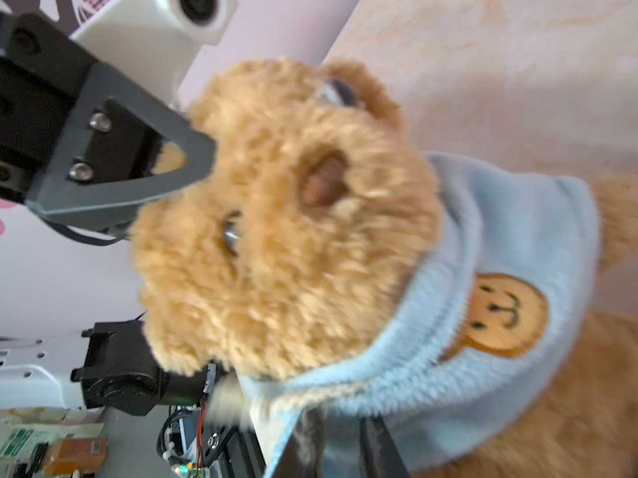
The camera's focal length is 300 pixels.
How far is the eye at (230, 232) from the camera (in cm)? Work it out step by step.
Real span ~ 1.2 cm
Edges: (229, 251), (233, 212)
Span in pixels = sqrt((233 - 229)**2 + (251 - 212)**2) = 39 px
Depth = focal length * real span / span in pixels = 300 * 1.2 / 39 = 9.2 cm
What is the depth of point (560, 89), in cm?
24.3
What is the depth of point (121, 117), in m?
0.129
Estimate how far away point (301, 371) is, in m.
0.087
